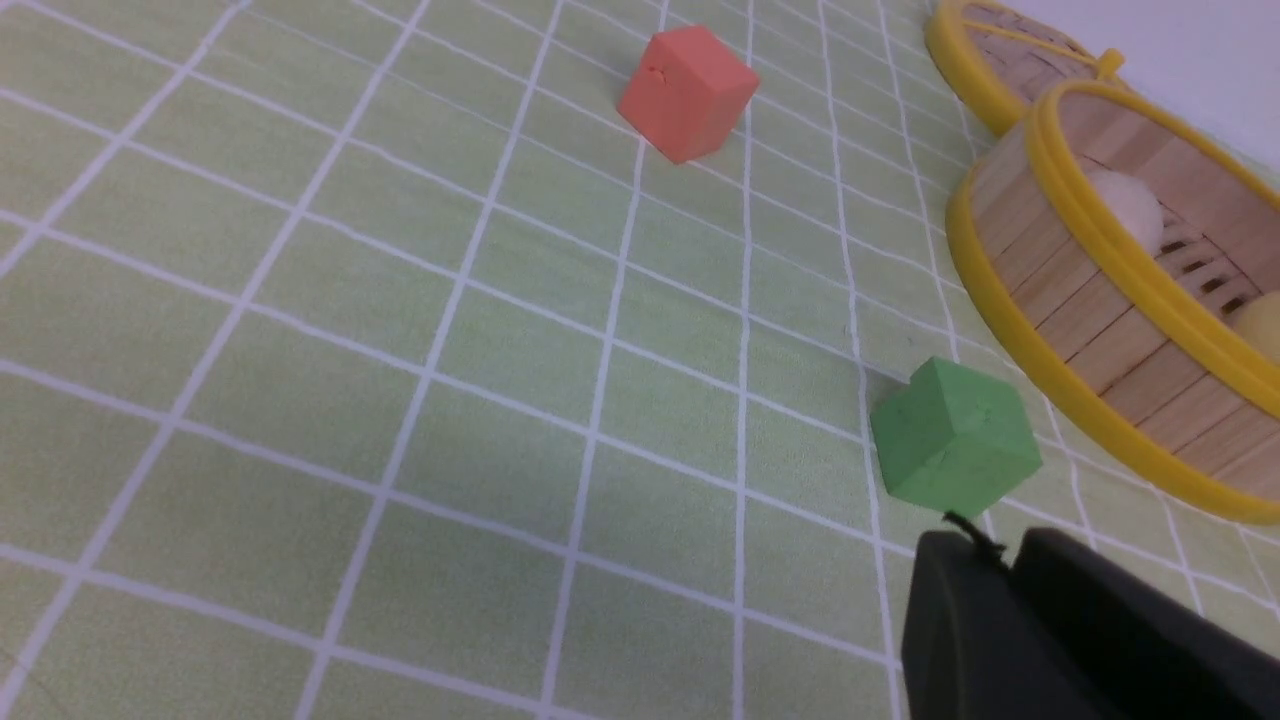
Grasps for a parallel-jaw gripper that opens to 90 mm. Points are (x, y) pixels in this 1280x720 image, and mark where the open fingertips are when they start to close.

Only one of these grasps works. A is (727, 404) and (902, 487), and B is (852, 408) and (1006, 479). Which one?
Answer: B

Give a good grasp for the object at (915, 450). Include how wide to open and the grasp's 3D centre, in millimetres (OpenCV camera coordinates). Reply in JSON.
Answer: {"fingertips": [[864, 374], [999, 545]], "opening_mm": 70, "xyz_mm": [94, 28, 299]}

